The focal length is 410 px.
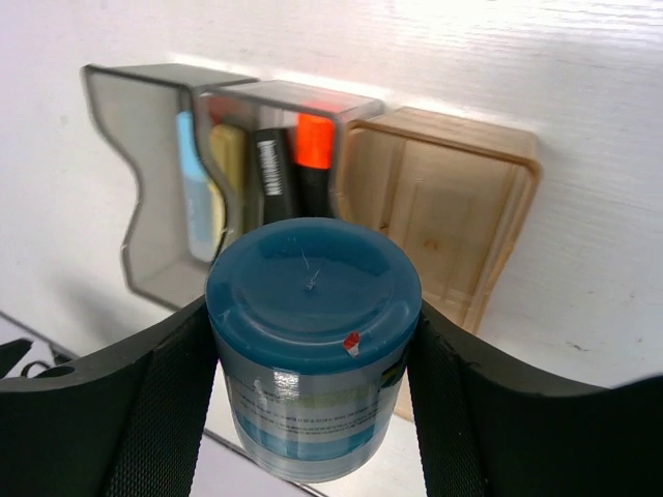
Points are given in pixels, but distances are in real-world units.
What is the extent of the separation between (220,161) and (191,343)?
7.22 inches

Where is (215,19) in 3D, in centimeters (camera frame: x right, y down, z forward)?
(-7.1, -14.4, 24.6)

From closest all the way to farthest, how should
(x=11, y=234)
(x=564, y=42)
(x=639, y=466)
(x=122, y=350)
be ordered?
(x=639, y=466), (x=122, y=350), (x=564, y=42), (x=11, y=234)

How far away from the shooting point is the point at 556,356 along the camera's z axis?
246mm

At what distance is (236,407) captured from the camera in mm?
130

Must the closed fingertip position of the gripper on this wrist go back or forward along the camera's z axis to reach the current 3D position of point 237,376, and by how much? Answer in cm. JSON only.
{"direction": "back", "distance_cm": 3.4}

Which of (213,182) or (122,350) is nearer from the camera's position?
(122,350)

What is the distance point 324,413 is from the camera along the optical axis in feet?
0.373

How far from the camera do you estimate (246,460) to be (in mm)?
476

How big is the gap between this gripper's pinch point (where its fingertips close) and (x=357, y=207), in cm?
12.3

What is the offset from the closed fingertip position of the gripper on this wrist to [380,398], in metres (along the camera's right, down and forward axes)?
(0.021, 0.026, -0.029)

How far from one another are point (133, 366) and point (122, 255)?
24.2cm

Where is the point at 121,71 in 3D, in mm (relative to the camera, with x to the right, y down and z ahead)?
(-114, -99, 218)

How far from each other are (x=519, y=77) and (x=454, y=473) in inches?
7.06

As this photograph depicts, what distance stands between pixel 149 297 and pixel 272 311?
0.731 ft

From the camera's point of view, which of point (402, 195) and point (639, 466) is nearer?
point (639, 466)

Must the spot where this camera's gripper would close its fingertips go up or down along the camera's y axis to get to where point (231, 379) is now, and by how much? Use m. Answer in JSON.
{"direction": "down", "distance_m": 0.021}

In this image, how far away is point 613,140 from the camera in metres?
0.185

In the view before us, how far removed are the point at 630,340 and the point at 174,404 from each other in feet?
0.784

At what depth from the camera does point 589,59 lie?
17.6 centimetres

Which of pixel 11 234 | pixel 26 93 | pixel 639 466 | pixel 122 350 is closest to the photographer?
pixel 639 466

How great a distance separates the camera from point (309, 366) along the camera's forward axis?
10.3cm

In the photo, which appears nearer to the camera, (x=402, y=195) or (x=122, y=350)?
(x=122, y=350)

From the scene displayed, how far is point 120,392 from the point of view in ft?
0.244

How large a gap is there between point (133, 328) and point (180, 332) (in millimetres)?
411

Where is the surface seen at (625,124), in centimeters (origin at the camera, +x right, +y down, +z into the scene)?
(13.2, -5.9, 18.1)

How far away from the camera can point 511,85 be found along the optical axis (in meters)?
0.194
